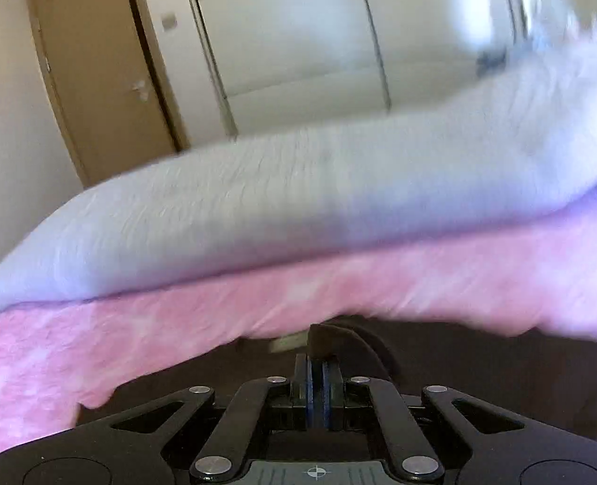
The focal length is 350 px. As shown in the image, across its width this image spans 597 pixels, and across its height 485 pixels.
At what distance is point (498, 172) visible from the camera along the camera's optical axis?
31.9cm

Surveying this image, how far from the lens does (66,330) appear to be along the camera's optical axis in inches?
14.57

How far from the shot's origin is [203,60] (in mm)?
1396

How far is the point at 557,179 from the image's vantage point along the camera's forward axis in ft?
1.002

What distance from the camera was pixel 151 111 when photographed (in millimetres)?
1541

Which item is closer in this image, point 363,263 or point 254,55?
point 363,263

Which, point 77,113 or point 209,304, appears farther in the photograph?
point 77,113

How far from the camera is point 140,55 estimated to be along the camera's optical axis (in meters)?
1.393

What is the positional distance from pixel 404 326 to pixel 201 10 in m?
1.609

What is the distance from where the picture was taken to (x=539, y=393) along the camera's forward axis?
0.142m

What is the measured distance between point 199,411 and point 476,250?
0.969 feet

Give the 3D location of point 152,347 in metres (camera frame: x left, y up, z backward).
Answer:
(0.140, -0.097, -0.299)

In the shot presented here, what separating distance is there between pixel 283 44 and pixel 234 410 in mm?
1548

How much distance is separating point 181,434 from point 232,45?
63.74 inches

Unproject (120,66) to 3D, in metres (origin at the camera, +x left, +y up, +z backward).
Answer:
(0.895, 0.906, -1.430)

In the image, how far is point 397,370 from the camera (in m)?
0.183
